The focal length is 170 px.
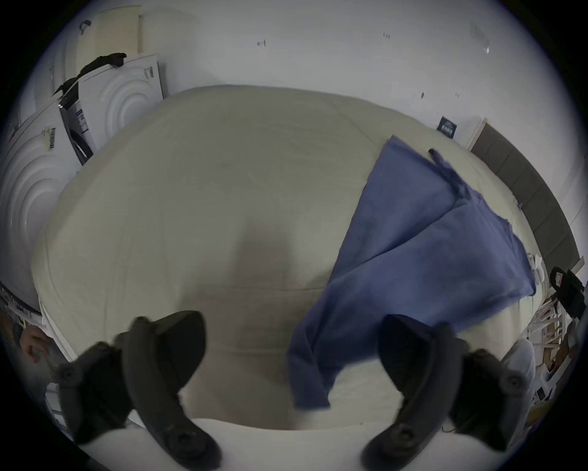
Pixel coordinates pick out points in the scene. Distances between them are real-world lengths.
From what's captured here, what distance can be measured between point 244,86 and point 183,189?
86.5 centimetres

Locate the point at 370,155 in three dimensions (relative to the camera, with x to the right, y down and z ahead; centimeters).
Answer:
(13.9, -14.9, 27.8)

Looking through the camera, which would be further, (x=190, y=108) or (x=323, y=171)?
(x=190, y=108)

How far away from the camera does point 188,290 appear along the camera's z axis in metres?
0.126

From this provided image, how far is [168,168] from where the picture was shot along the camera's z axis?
0.212m

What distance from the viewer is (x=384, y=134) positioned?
14.53 inches

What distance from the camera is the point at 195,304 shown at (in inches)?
4.76

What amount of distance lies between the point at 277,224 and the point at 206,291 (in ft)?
0.298

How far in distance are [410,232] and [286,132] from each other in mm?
269

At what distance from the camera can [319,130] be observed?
1.020ft

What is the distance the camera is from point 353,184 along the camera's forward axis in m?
0.219

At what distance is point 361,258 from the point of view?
0.528ft

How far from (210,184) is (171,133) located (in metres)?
0.252

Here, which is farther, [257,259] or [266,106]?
[266,106]

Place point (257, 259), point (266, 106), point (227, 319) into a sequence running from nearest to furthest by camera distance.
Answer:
1. point (227, 319)
2. point (257, 259)
3. point (266, 106)

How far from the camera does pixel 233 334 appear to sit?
11.3cm

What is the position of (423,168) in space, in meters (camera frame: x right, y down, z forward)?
(0.269, -0.142, 0.280)

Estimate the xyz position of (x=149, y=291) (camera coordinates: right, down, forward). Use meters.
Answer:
(-0.133, 0.051, 0.118)

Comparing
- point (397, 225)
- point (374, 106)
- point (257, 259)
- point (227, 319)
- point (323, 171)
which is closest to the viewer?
point (227, 319)

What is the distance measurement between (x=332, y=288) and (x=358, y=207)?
0.347 ft

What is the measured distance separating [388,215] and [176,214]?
0.251m

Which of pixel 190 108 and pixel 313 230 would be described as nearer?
pixel 313 230

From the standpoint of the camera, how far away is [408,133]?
17.57 inches
